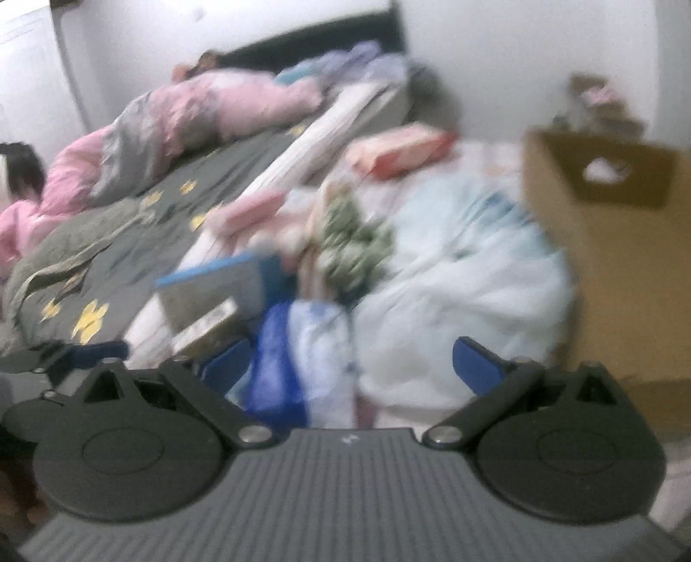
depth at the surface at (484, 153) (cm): 62
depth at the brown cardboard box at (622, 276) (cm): 28
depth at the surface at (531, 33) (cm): 125
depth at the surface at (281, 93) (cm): 98
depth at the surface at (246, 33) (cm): 197
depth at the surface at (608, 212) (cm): 35
